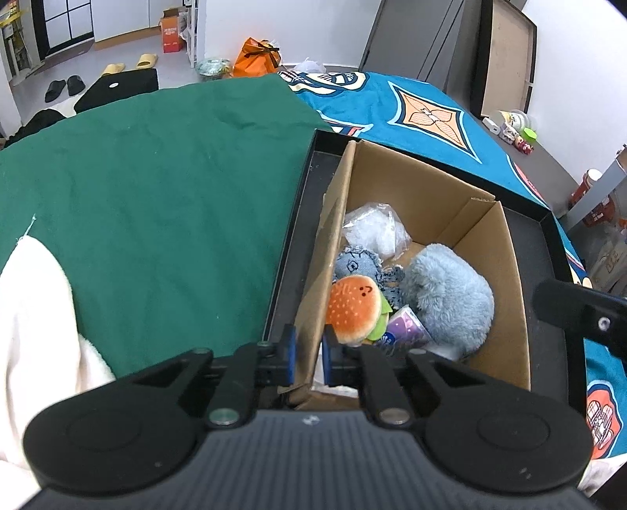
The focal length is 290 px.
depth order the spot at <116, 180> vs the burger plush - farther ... The spot at <116, 180>.
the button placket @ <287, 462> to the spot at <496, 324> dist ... Not in this picture.
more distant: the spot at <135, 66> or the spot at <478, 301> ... The spot at <135, 66>.
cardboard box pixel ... <423, 188>
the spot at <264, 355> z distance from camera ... 99 mm.
